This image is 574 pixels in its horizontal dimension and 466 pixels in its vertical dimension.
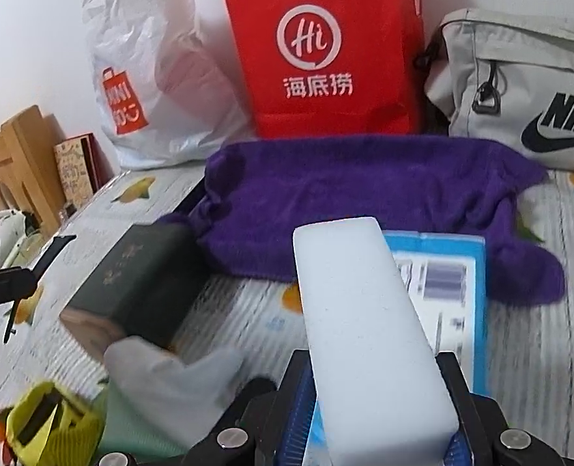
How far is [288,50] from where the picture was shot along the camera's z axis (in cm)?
47.4

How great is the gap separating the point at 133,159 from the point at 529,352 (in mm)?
626

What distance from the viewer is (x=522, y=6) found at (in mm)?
412

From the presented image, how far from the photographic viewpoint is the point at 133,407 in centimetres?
22.5

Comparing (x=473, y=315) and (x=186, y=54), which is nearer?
(x=473, y=315)

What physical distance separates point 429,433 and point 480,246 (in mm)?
193

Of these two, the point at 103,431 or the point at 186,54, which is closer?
the point at 103,431

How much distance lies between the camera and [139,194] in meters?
0.566

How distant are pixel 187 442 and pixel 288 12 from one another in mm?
458

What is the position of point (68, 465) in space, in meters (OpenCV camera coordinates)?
(-0.158, 0.148, 0.208)

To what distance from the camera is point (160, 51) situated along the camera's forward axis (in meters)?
0.476

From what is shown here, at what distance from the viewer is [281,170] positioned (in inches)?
19.64

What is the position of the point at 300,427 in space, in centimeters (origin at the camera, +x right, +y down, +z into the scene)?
(0.2, 4.6, 8.8)

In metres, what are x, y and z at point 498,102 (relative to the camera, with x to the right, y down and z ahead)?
(0.225, -0.150, 0.381)

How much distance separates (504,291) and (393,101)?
284 mm

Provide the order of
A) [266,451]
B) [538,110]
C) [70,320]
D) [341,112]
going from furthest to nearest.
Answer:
[341,112], [538,110], [70,320], [266,451]

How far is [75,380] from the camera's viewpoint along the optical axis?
1.017 ft

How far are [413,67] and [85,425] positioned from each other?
1.628 feet

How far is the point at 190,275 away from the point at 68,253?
0.869 ft

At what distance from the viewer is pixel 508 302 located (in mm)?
264

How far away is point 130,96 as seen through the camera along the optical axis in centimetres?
51.4

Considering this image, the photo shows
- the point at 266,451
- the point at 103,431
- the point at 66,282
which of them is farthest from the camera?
the point at 66,282

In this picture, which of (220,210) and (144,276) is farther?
(220,210)
